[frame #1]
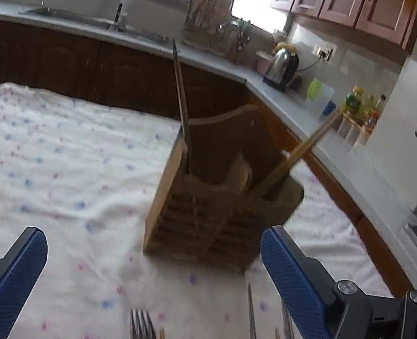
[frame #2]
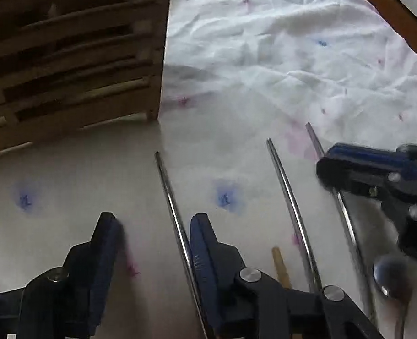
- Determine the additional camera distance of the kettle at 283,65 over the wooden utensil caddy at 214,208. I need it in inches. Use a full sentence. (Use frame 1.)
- Relative to the camera, the kettle at 283,65 is deeper than the wooden utensil caddy at 214,208 by 44.2 inches.
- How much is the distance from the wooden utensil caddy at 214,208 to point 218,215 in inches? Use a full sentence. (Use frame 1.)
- Between the wooden utensil caddy at 214,208 and point 218,215, the distance is 0.5 inches.
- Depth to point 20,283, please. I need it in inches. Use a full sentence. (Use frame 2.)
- Point 20,283 lies at roughly 3.4 inches from the camera.
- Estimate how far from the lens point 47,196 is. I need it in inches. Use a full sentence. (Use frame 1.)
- The distance from the camera to point 47,196 is 12.2 inches.
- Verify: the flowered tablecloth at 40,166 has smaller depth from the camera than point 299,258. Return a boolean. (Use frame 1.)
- False
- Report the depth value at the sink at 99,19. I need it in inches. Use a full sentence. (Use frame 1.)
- The image puts the sink at 99,19 at a depth of 55.6 inches.
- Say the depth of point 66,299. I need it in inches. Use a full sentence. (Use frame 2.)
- The distance between the lens and point 66,299 is 2.4 inches.
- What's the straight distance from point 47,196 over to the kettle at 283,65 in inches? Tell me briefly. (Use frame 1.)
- Straight-line distance, point 47,196 to the kettle at 283,65: 54.8 inches.
